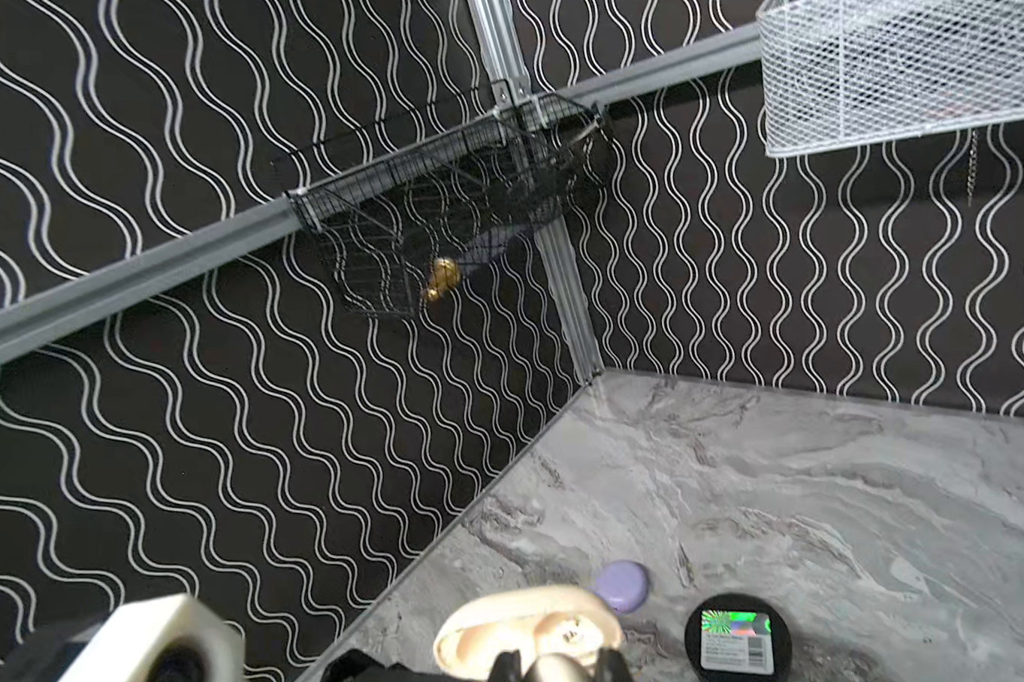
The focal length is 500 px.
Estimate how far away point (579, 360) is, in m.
0.902
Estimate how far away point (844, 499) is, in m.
0.513
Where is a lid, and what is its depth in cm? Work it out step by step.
Position in the image: (540, 620)
Edges: (435, 639), (619, 624)
Size in pixels = sqrt((619 - 435)^2 + (639 - 624)^2) = 185 px
Actual size ≈ 5.2 cm
Distance = focal length * actual size / size in pixels = 500 * 5.2 / 185 = 14.1 cm
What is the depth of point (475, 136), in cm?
66.6
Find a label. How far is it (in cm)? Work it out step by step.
Position in the image: (735, 644)
Edges: (700, 641), (771, 643)
Size in pixels = sqrt((771 - 700)^2 + (643 - 641)^2) = 71 px
Actual size ≈ 5.4 cm
Distance = focal length * actual size / size in pixels = 500 * 5.4 / 71 = 38.0 cm
